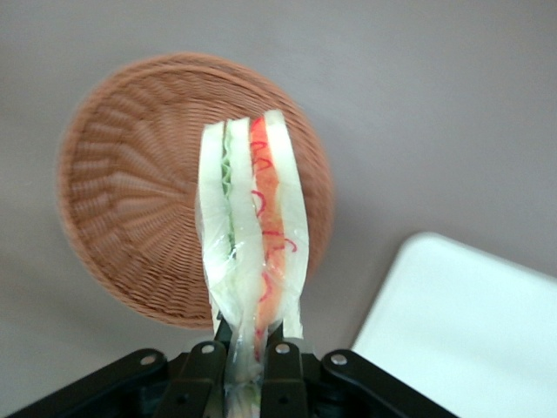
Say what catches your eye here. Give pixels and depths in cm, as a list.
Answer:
- sandwich (252, 226): 14.2 cm
- basket (130, 226): 40.5 cm

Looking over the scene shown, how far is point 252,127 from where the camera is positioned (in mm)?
163

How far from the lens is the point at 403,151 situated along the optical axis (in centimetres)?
38.0

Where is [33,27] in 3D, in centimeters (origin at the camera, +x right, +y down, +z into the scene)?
(-27.3, -20.5, 37.2)

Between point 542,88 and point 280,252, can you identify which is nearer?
point 280,252

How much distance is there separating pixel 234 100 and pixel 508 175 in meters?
0.317

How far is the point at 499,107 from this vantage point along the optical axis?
1.193ft

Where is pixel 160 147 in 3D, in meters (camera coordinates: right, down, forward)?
(-0.136, -0.075, 0.382)

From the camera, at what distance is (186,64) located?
31.8cm

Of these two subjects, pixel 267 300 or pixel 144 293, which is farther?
pixel 144 293

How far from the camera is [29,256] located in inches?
17.23

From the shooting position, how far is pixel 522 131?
1.209 ft

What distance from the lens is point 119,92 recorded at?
33.7 cm

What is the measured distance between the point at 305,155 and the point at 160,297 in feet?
0.775

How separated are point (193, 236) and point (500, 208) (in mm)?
361

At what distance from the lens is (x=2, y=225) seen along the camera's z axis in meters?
0.429

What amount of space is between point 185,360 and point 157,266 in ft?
1.071

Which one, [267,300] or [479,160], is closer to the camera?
[267,300]
